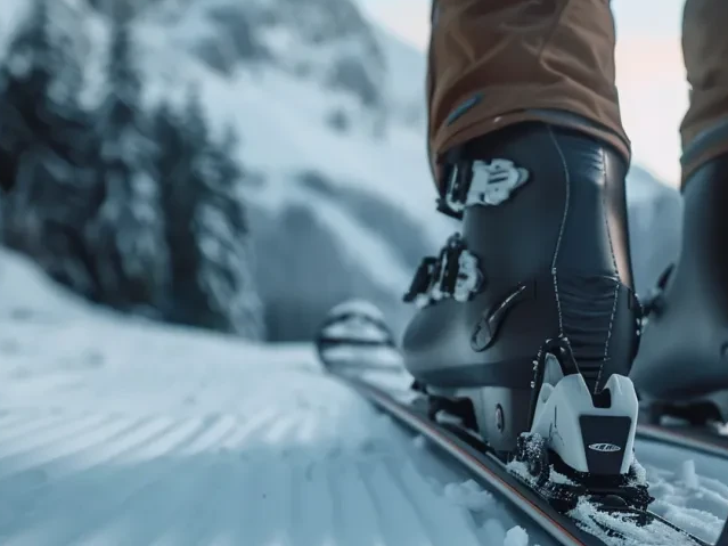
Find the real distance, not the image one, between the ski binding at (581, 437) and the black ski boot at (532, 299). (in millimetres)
143 millimetres
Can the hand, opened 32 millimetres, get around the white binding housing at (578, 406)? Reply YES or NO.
NO
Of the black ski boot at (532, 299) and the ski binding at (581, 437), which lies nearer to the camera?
the ski binding
